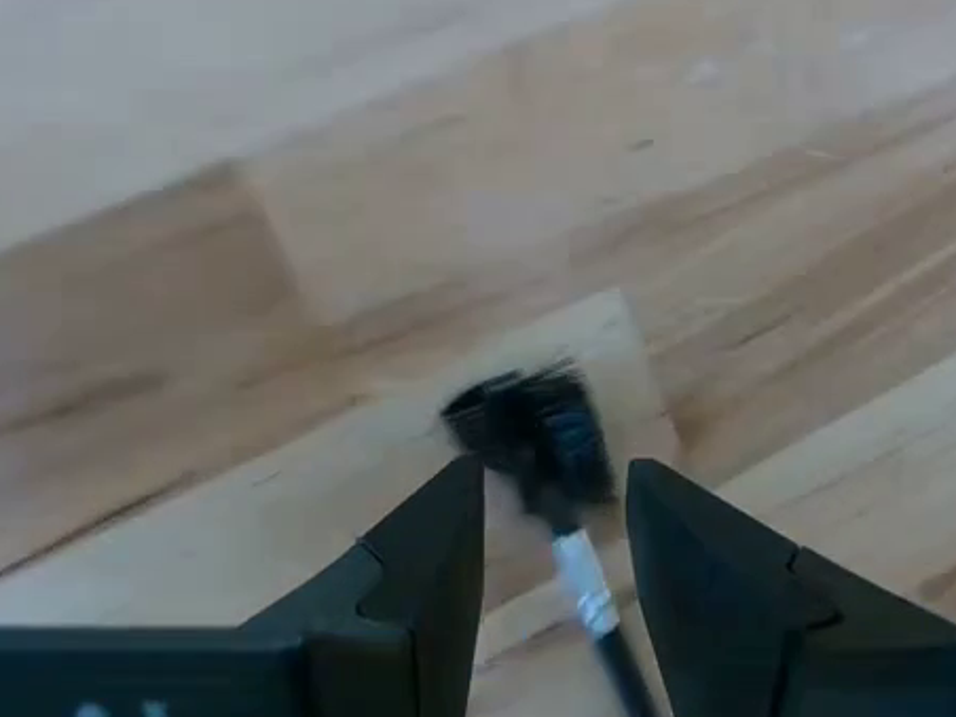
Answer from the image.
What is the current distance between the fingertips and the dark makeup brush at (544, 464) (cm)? 1.1 cm away.
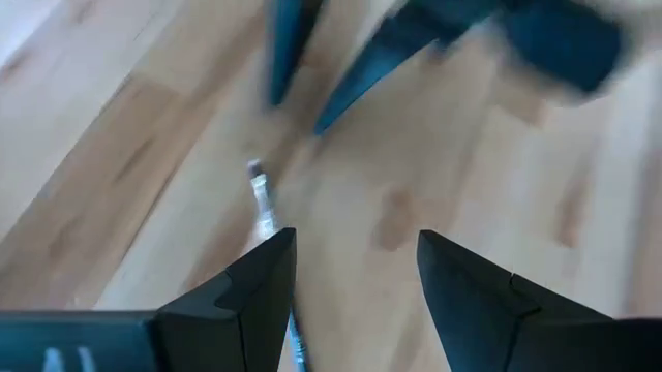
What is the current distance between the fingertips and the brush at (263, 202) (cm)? 7.4 cm away.
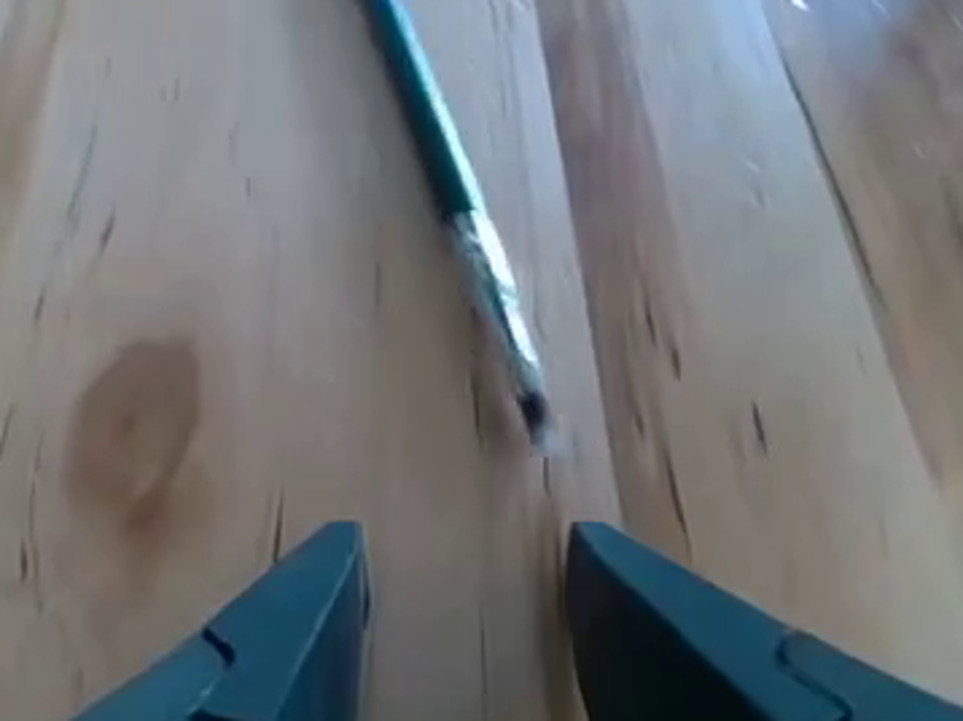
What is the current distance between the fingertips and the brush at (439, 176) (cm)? 5.4 cm away.
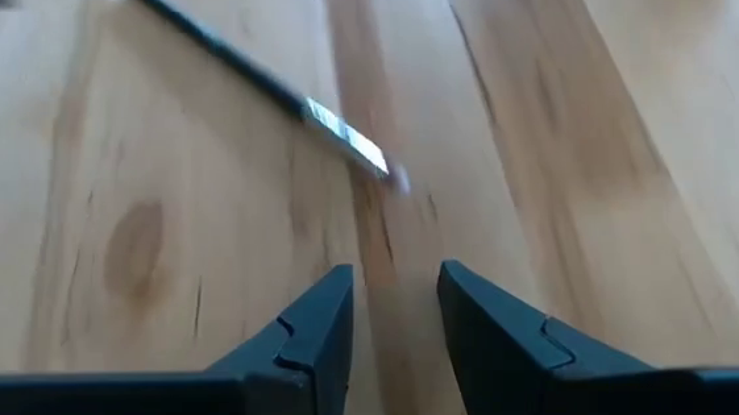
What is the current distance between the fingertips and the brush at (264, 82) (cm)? 7.3 cm away.
